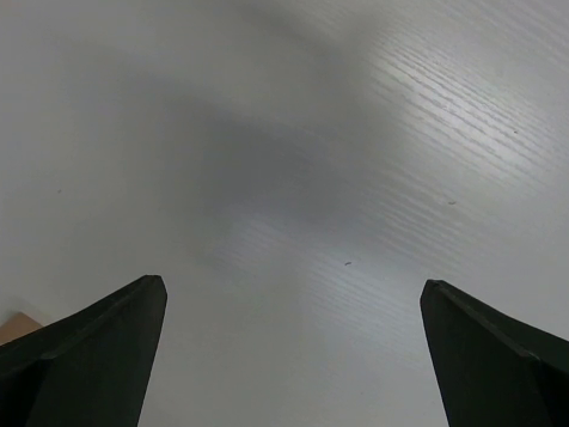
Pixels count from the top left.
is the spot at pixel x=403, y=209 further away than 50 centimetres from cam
No
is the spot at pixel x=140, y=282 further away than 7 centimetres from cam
Yes
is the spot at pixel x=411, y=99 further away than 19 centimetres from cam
Yes
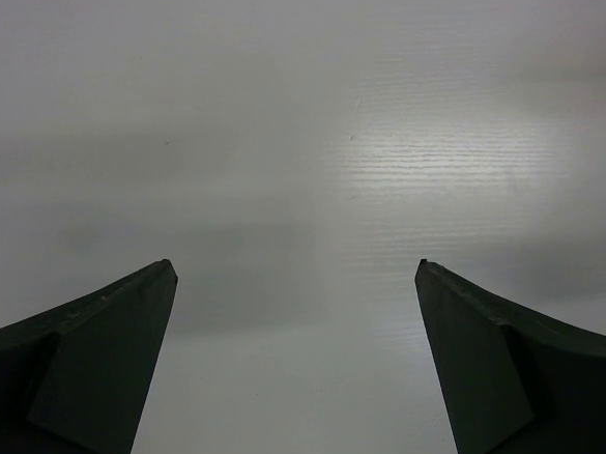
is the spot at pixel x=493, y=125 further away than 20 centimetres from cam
Yes
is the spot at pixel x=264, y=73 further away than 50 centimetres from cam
No
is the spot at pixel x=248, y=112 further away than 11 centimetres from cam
Yes
